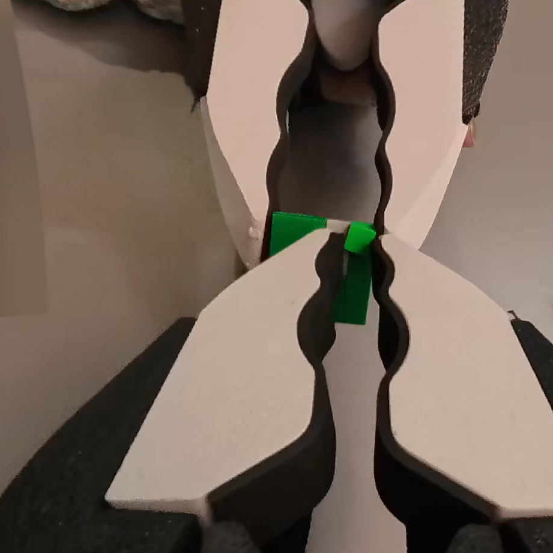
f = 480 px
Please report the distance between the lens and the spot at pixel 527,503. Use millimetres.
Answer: That's 58 millimetres.
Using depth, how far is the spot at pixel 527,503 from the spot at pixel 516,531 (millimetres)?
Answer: Roughly 4 millimetres.
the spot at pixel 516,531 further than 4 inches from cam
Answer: No.
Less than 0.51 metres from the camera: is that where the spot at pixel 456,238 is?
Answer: Yes.
